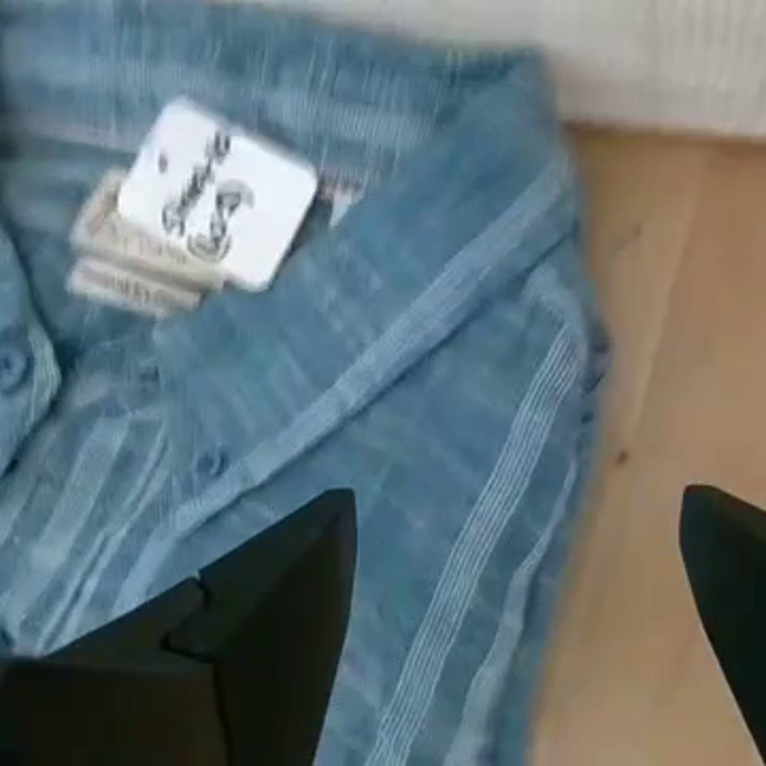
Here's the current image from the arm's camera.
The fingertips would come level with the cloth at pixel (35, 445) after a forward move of 2.5 inches.
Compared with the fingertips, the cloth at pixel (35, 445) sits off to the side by 4.6 inches left.
